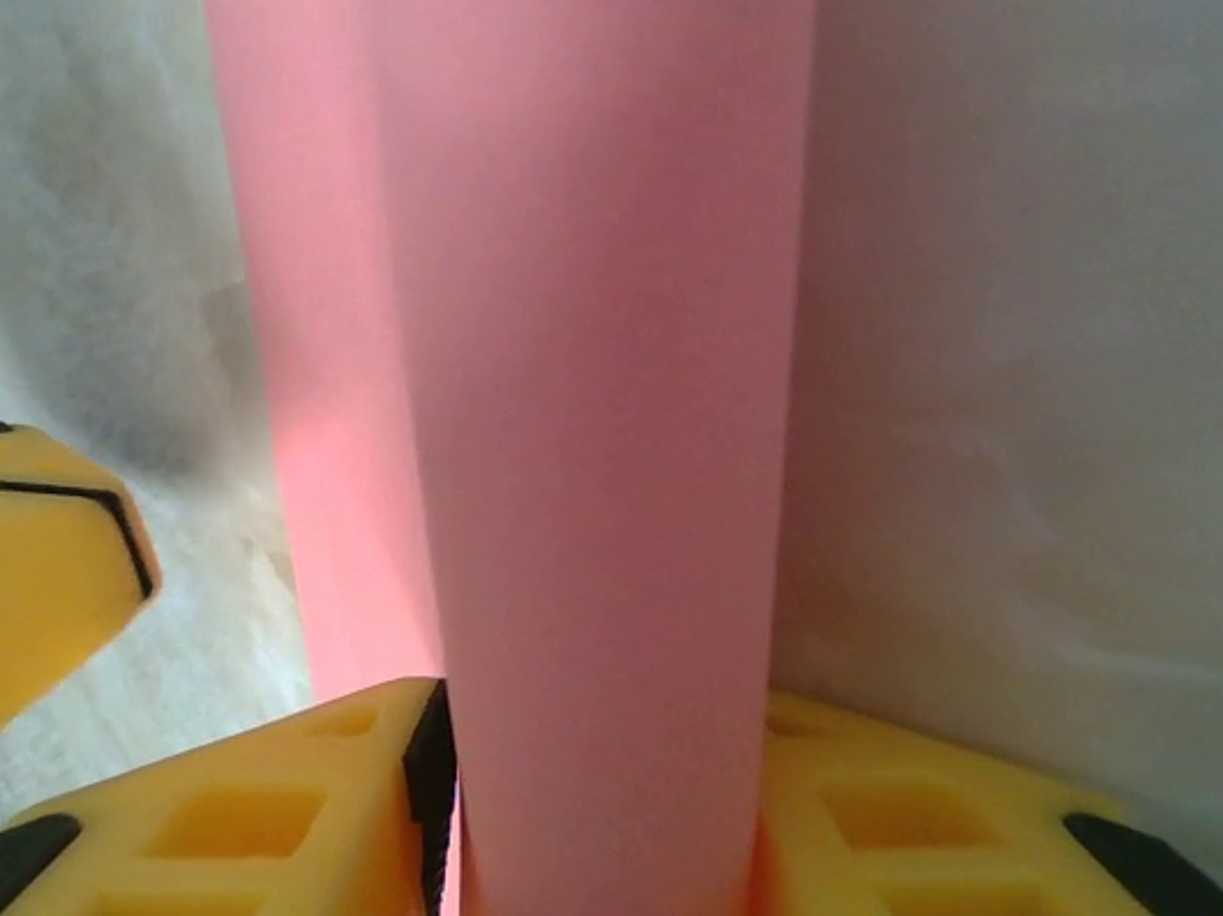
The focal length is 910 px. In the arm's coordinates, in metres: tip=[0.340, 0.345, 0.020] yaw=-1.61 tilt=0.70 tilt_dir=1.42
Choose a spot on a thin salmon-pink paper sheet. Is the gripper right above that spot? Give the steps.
Thin salmon-pink paper sheet: pixel (513, 38)
Where the gripper would land: (622, 677)
Gap right in the image: about 0.008 m (measured in the arm's xy plane; from this camera angle, the point appears left of the landing spot)
Gap up in the image: about 0.066 m
Image right, in the arm's axes = (cos(yaw), sin(yaw)) = (cos(-1.61), sin(-1.61)) = (-0.039, -0.999)
Image up, in the arm's axes = (-sin(yaw), cos(yaw)) = (0.999, -0.039)
Move = gap right * image right + gap up * image up = 0.008 * (-0.039, -0.999) + 0.066 * (0.999, -0.039) = (0.066, -0.011) m
Goal = tip + move = (0.340, 0.345) + (0.066, -0.011) = (0.406, 0.334) m
Length of the move = sqrt(0.066^2 + (-0.011)^2) = 0.067 m
Lined up (within 0.02 m)? 0.067 >= 0.02, so no
